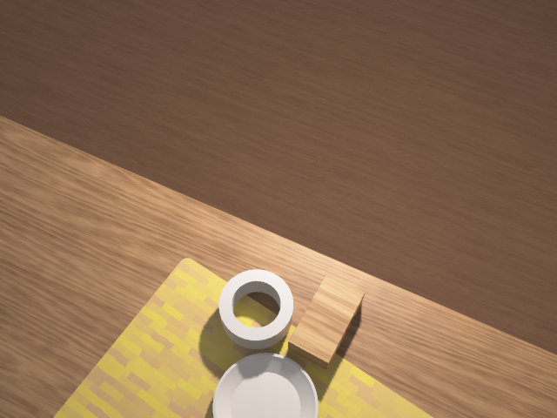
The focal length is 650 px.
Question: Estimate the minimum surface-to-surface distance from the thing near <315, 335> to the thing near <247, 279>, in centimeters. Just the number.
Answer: 1.3

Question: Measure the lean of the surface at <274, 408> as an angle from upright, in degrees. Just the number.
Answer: 90

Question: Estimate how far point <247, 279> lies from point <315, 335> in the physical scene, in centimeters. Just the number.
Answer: 13.8

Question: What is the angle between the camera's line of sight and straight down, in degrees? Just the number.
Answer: 28

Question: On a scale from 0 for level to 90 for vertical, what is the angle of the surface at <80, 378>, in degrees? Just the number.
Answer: 2

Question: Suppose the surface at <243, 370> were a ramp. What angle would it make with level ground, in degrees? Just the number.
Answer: 35

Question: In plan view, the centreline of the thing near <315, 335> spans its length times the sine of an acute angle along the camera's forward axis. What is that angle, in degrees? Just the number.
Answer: 61

